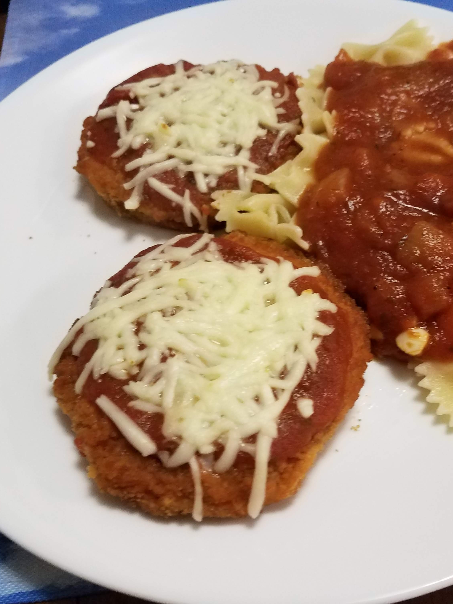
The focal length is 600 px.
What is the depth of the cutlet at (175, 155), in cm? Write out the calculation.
Endpoints: (79, 147), (300, 147)
True size ≈ 8.8 cm
Apparent size = 300 - 79 = 221 px
Distance from the camera = focal length · true size / apparent size = 600 · 8.8 / 221 = 23.9 cm
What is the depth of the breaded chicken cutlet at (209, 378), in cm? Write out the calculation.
Endpoints: (50, 360), (370, 360)
True size ≈ 9.7 cm
Apparent size = 370 - 50 = 320 px
Distance from the camera = focal length · true size / apparent size = 600 · 9.7 / 320 = 18.2 cm
